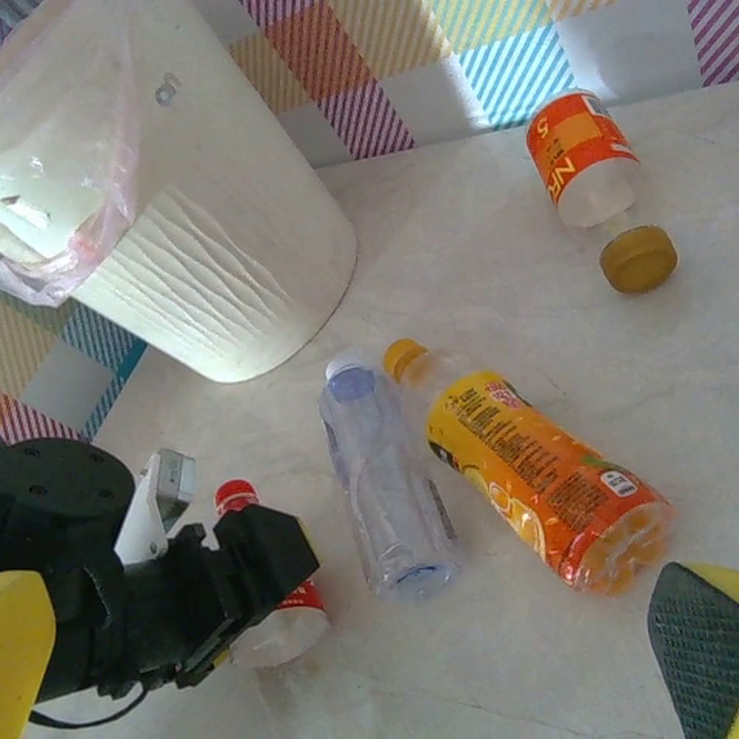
With the juice bottle at 585,514 as the reference, is the orange-label bottle at 571,134 down or up on screen?
=> up
Does going left move the gripper away from the cap at 641,257?
=> yes
Give the sideways direction in the photo in which the juice bottle at 585,514 must be moved to align with the gripper.
=> left
Express, in the camera's frame, the shift needed to bring the cap at 641,257 to the location of the orange-label bottle at 571,134: left/right, up/down, forward/back.
=> 2.2 centimetres to the left, 9.2 centimetres up and 4.9 centimetres forward
versus the juice bottle at 585,514, is the orange-label bottle at 571,134 farther or closer in camera depth?
=> farther
